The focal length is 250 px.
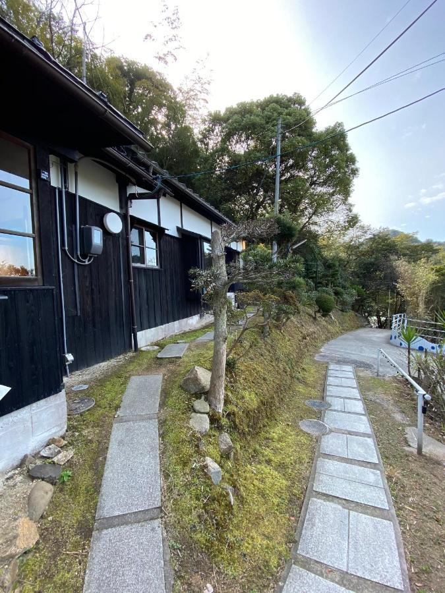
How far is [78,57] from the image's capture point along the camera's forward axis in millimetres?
6727

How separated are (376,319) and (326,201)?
550 inches

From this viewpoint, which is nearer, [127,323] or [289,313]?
[127,323]

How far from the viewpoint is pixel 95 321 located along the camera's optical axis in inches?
165

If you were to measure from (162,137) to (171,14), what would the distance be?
4294mm

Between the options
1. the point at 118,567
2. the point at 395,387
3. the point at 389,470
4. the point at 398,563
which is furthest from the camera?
the point at 395,387

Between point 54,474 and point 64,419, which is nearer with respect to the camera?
point 54,474

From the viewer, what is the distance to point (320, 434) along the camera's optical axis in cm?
366

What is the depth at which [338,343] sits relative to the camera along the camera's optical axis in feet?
34.2

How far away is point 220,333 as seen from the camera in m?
3.05

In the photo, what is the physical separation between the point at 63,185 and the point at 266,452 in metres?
4.51

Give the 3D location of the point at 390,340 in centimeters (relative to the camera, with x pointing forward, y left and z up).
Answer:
(1204, -796, -208)

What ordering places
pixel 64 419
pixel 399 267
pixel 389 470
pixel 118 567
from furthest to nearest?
pixel 399 267 > pixel 389 470 > pixel 64 419 > pixel 118 567

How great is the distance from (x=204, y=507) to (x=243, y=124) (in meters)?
15.4

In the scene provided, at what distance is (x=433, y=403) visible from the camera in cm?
458

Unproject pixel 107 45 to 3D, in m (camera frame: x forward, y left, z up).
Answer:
(5.20, 2.36, 5.15)

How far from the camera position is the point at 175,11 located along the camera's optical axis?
7.14 m

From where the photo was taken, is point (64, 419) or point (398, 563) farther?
point (64, 419)

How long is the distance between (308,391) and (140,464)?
405 cm

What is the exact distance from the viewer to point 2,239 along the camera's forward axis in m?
2.28

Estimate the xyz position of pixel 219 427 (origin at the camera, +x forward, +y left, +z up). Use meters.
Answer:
(2.84, 0.04, -1.47)

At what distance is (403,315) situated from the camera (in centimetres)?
1470

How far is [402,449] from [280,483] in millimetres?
1970
